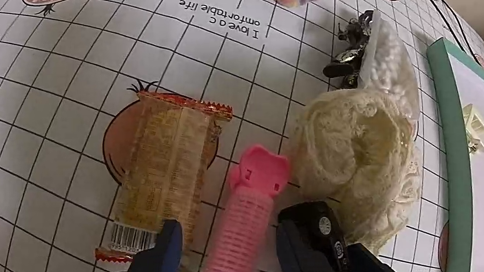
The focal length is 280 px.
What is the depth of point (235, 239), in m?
0.122
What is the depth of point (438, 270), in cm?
18.8
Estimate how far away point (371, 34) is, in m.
0.167
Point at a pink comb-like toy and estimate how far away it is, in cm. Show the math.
Position in the image: (262, 173)
Opposite edges: (210, 243), (256, 259)
Size in pixels = sqrt((256 - 210)**2 + (259 - 243)**2) = 49 px
Real size ~ 2.3 cm
Depth = focal length * real size / size in pixels = 280 * 2.3 / 49 = 13.1 cm
